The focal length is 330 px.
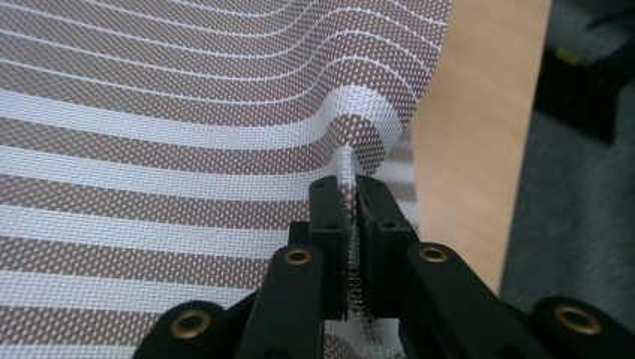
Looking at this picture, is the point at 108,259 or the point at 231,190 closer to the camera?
the point at 108,259

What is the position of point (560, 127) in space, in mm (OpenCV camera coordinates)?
(839, -181, 1106)

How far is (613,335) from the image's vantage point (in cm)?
5.3

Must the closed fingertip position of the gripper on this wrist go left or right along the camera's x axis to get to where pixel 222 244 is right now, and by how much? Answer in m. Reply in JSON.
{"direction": "left", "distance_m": 0.050}

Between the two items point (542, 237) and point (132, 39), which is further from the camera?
point (542, 237)

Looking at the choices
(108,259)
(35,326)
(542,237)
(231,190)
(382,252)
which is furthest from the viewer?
(542,237)

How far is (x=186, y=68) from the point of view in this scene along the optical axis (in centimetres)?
18.3

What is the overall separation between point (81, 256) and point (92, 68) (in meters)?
0.105

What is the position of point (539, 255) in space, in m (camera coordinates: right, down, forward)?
(0.628, 0.210, 0.905)

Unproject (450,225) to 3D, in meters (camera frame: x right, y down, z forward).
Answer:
(0.072, 0.024, 0.175)

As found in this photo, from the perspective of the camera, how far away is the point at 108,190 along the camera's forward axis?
14.4cm

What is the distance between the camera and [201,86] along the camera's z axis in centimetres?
18.0

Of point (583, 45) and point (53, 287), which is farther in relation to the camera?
point (583, 45)

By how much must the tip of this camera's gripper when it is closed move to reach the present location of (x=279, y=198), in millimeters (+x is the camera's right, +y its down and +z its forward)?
(-27, 1, 50)

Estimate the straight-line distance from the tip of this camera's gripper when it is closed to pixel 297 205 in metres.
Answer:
0.052

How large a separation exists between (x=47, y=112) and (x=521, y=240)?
1059 mm

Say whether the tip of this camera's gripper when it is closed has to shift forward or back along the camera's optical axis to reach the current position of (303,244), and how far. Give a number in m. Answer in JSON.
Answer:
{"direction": "back", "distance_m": 0.037}

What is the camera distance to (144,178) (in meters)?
0.153

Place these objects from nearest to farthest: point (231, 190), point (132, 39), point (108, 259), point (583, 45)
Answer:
point (108, 259)
point (231, 190)
point (132, 39)
point (583, 45)

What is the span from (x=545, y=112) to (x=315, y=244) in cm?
133.5

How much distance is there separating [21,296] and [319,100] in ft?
0.453

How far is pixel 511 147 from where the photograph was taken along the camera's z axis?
0.203m

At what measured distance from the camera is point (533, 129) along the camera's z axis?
3.559 ft

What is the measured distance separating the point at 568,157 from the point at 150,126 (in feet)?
4.208

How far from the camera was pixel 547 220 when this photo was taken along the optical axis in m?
0.953

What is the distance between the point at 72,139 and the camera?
0.504 feet

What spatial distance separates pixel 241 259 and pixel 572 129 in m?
1.354
